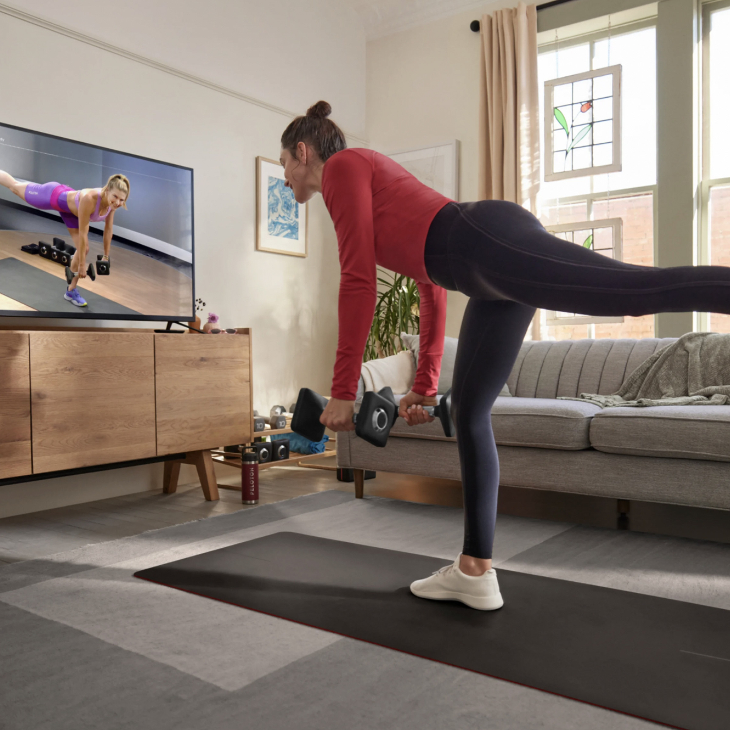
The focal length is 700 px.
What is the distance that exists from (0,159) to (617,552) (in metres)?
2.80

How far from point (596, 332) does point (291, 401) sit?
204 cm

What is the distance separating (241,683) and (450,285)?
91 centimetres

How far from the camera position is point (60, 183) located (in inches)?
119

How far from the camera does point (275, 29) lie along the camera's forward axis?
14.7 ft

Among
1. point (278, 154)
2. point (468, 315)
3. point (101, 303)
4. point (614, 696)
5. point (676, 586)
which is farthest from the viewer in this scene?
point (278, 154)

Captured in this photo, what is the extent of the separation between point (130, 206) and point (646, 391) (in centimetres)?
254

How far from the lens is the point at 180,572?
2088 mm

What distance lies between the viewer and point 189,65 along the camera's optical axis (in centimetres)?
390

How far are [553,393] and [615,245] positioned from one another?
4.63ft

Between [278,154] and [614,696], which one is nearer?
[614,696]

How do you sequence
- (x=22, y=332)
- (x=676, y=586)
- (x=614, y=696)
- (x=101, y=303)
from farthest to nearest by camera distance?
1. (x=101, y=303)
2. (x=22, y=332)
3. (x=676, y=586)
4. (x=614, y=696)

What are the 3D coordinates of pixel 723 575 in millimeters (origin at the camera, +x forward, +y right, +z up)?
(2064, 1065, -626)

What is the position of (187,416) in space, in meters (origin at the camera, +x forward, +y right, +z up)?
(3.19, -0.81, -0.23)

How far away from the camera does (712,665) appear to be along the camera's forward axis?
1393 mm

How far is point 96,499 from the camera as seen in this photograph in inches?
133

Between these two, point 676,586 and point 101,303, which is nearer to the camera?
point 676,586

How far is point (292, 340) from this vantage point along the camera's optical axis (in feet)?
15.1

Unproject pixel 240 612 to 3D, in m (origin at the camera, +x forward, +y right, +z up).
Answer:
(1.75, -0.31, -0.62)

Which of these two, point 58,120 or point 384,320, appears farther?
point 384,320

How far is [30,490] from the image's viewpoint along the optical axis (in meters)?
3.11

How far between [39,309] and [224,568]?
59.9 inches

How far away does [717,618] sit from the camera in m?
1.68
